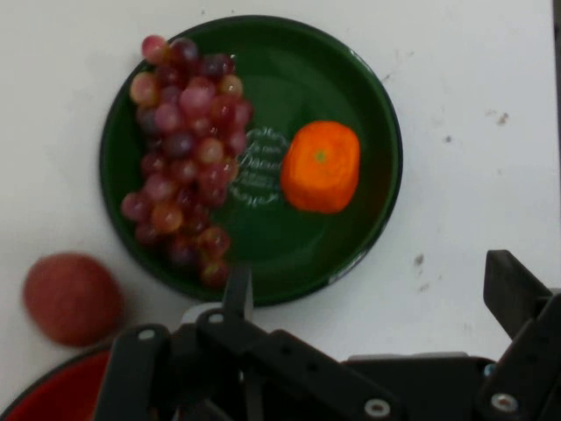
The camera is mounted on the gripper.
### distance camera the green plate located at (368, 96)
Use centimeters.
It's roughly 40.4 cm from the lens.

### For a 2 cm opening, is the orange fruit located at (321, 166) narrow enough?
No.

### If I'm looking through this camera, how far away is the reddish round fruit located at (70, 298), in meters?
Looks like 0.336 m.

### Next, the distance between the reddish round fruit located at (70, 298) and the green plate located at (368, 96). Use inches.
They're about 10.0 in apart.

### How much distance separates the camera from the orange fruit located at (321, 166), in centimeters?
I'd estimate 35.7 cm.

